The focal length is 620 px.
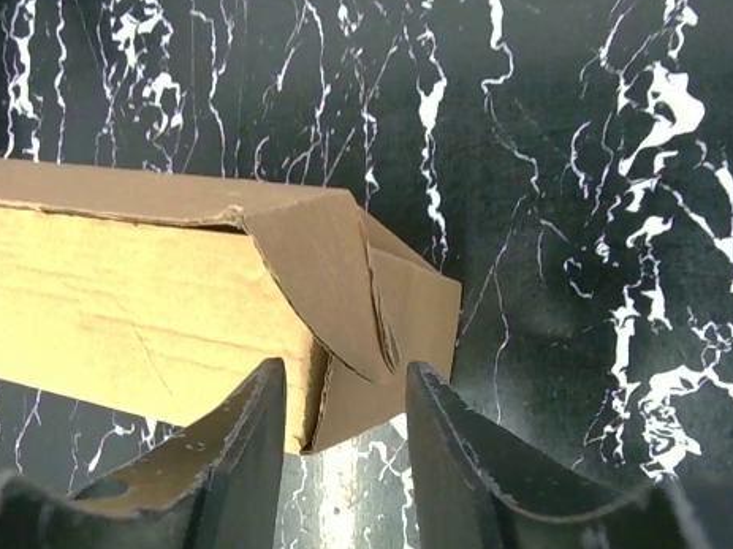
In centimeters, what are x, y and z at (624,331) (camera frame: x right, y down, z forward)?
(13.1, 2.9, 31.6)

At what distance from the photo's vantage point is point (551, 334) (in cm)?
32.7

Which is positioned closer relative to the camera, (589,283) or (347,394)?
(347,394)

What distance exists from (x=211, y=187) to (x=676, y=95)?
0.817 ft

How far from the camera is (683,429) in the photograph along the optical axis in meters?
0.304

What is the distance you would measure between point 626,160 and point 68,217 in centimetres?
26.4

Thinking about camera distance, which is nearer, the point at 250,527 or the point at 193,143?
the point at 250,527

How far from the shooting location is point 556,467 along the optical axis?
83 millimetres

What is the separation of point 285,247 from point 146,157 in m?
0.300

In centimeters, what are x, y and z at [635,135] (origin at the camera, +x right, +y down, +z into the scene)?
(13.8, -7.1, 32.1)

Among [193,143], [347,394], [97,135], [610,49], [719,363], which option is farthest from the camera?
[97,135]

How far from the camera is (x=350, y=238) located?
186 mm

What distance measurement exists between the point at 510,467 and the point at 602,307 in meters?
0.259

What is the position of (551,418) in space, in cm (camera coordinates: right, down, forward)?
(9.7, 7.6, 32.4)

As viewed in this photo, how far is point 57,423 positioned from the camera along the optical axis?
431 mm

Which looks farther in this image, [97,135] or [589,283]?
[97,135]

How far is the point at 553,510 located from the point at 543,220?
284mm

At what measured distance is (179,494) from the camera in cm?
7.0

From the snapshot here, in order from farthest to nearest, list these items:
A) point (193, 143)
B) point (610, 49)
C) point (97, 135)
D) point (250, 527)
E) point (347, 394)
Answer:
point (97, 135), point (193, 143), point (610, 49), point (347, 394), point (250, 527)

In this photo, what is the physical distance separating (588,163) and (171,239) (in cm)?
22.8

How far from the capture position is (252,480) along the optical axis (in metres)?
0.098

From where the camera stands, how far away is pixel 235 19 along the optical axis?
1.333ft

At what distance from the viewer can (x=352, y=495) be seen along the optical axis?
357 millimetres
